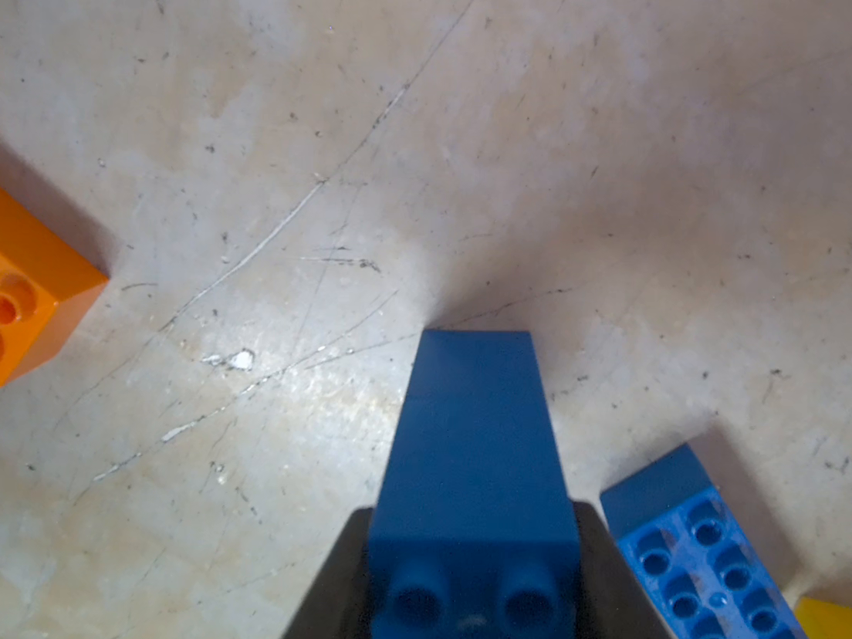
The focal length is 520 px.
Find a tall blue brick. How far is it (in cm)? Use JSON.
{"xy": [474, 537], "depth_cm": 7.5}
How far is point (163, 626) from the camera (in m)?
0.178
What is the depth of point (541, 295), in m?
0.150
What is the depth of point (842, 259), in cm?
14.6
